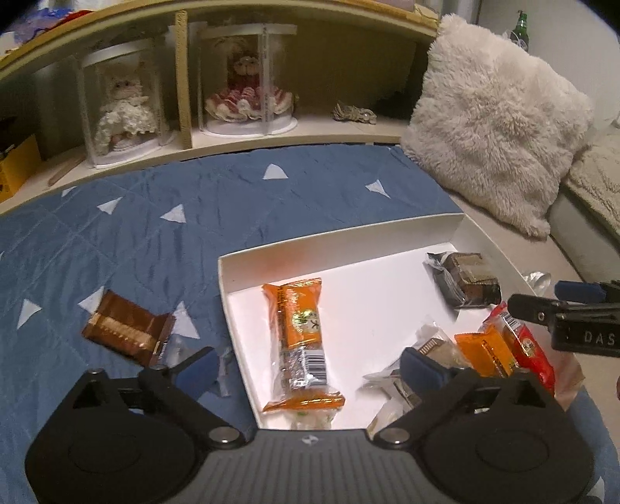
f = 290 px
Input: From where this photo was taken, how far away is the spot at pixel (469, 357)? Give it in inches.
Output: 9.8 inches
Input: Tell me which of the spot at pixel (448, 353) and the spot at pixel (179, 309) sits nearer to the lens.
Output: the spot at pixel (448, 353)
Input: Please tell me the depth of the spot at pixel (247, 384) as seen from the camera. Give it in inches.
Output: 7.1 inches
Input: I need to know: is the spot at pixel (390, 392) over 10 inches from the camera? True or false?
Output: false
Input: Tell me how far it is between the spot at pixel (197, 410) and the spot at pixel (390, 392). Give it in inches.
Output: 7.2 inches
